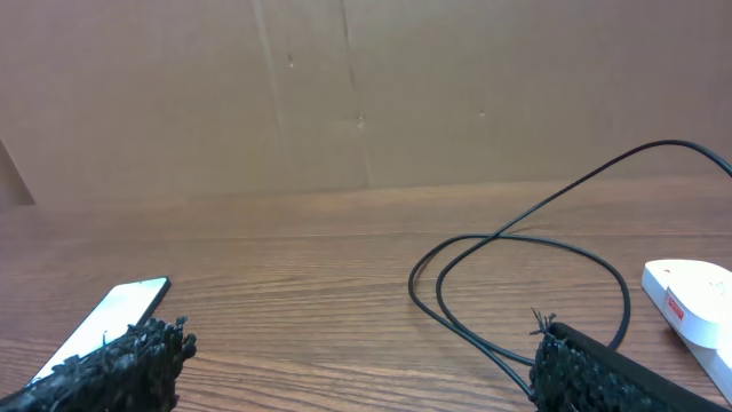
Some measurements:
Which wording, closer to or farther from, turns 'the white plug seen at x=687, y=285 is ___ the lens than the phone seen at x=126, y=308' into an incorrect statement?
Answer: farther from
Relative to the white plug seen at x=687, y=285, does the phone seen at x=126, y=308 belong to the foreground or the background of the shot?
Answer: the background
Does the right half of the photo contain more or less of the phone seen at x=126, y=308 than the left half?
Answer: less
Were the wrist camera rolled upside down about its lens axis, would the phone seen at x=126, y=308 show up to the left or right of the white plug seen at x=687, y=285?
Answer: right
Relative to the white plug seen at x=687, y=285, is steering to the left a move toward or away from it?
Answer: away from
